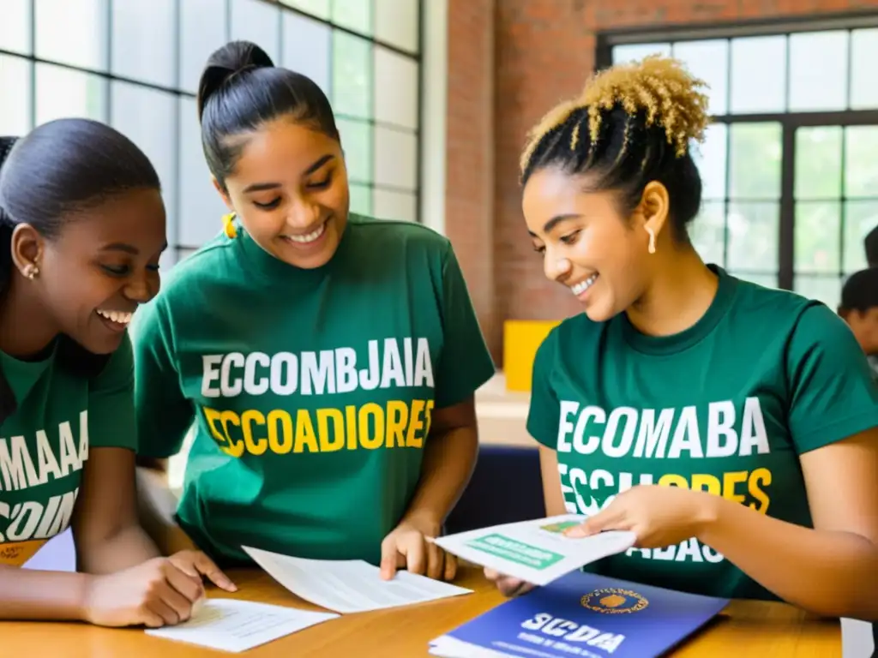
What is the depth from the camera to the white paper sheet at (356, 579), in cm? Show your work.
Edges: (257, 564), (472, 592)
True size across the view ≈ 27.6 cm
Apparent size = √((472 - 257)² + (592 - 564)²) = 217 px
Focal length ≈ 990 px
Depth = focal length · true size / apparent size = 990 · 27.6 / 217 = 125.9 cm
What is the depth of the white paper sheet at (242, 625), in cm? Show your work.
Edges: (146, 631), (338, 615)
True size across the view ≈ 21.8 cm
Apparent size = √((338 - 146)² + (631 - 615)²) = 193 px
Depth = focal length · true size / apparent size = 990 · 21.8 / 193 = 111.8 cm
